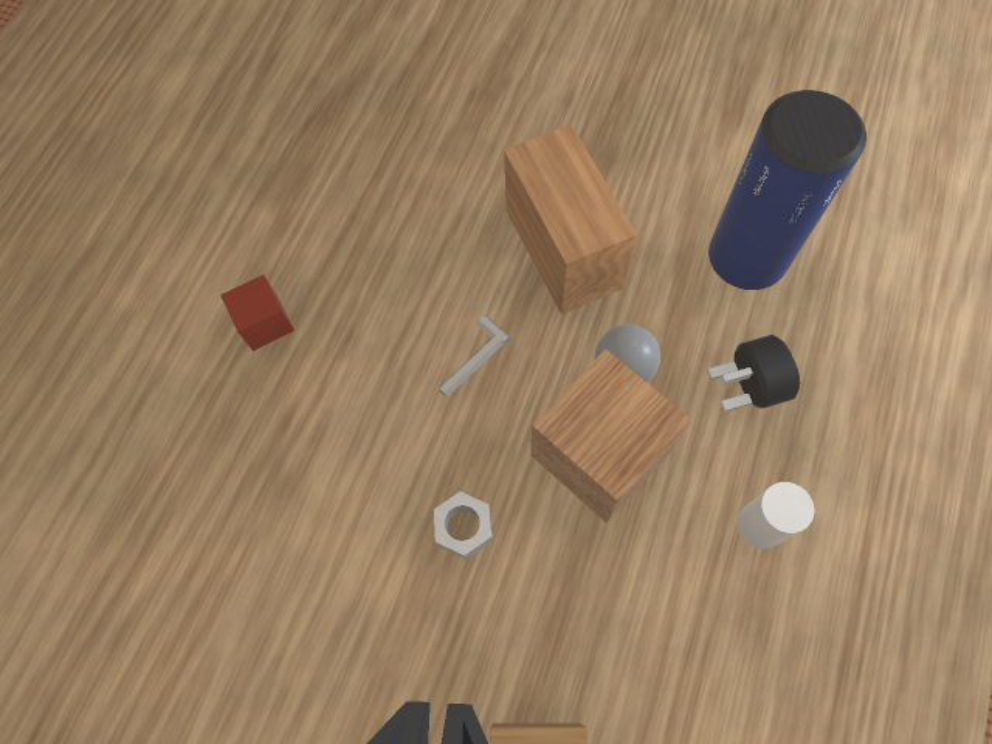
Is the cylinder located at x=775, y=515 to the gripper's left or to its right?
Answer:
Right
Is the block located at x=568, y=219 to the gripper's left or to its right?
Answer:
Right
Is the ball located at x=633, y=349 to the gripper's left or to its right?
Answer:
Right
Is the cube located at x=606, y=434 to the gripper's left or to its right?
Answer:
Right
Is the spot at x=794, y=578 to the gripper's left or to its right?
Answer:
Right
